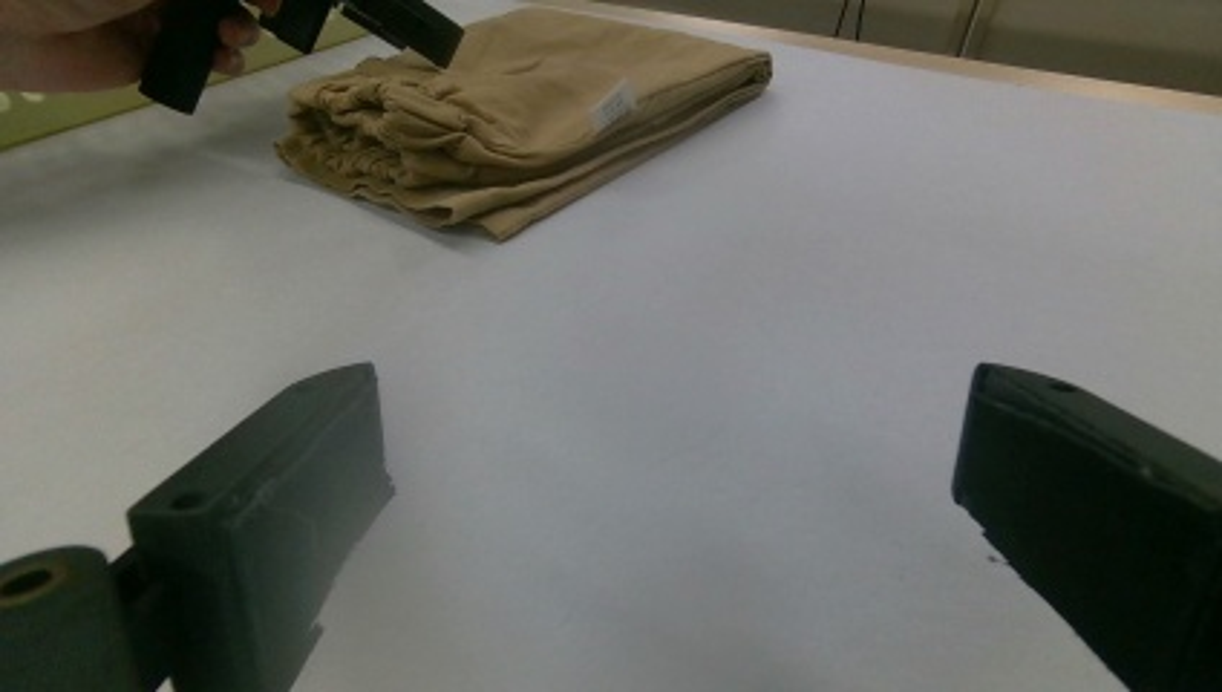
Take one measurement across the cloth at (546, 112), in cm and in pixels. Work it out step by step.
Physical size ≈ 22.9 cm
Opposite edges: (325, 186), (746, 46)
Size in the image = √((746 − 325)² + (186 − 46)²) = 444 px
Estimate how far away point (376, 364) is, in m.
0.199
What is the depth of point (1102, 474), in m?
0.071
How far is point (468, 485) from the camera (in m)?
0.165
